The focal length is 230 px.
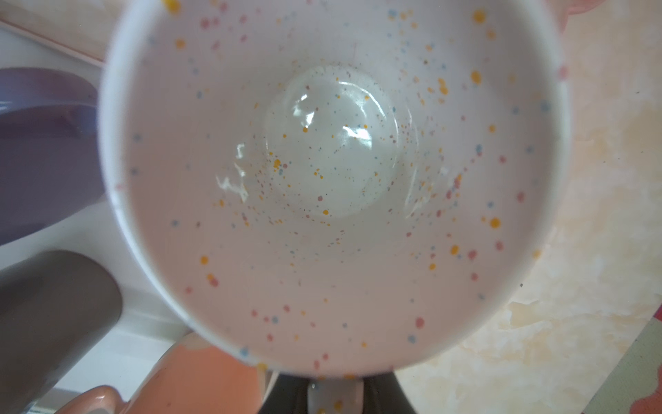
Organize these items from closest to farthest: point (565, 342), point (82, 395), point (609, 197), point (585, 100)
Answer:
point (82, 395) < point (585, 100) < point (609, 197) < point (565, 342)

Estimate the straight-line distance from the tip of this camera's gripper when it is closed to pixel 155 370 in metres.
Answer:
0.153

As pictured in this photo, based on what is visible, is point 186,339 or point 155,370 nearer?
point 155,370

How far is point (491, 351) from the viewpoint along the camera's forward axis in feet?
0.768

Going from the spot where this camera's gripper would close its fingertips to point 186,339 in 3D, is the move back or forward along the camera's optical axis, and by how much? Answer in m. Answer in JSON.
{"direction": "forward", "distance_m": 0.087}

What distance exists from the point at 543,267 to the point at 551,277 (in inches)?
0.58

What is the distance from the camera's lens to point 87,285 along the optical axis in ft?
0.553

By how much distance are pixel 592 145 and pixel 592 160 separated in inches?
0.48

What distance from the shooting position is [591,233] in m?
0.210

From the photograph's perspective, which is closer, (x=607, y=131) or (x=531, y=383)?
(x=607, y=131)

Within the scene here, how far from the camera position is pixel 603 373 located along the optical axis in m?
0.253

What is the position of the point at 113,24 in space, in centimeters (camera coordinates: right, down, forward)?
(-14.2, -10.4, 14.8)

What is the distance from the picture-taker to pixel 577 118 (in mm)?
184

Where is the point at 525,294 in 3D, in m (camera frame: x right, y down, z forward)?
(0.183, 0.087, 0.221)

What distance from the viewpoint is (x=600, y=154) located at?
0.193 m

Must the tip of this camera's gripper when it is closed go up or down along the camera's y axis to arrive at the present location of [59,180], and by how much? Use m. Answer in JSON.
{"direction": "up", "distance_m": 0.059}

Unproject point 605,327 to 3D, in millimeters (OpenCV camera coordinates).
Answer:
(279, 125, 238)

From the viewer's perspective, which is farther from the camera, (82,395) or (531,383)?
(531,383)

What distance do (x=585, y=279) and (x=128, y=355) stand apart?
0.426 m

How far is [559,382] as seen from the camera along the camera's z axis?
0.826 feet

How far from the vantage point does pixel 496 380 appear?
0.244 meters

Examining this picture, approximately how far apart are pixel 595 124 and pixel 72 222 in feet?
1.354

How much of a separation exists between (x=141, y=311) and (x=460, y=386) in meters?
0.312

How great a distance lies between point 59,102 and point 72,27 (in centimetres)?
9.0

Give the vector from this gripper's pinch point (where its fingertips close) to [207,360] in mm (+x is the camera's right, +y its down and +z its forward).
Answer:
(-89, 57, 69)

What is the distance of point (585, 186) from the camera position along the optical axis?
0.652 ft

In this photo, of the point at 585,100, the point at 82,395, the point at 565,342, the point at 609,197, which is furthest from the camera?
the point at 565,342
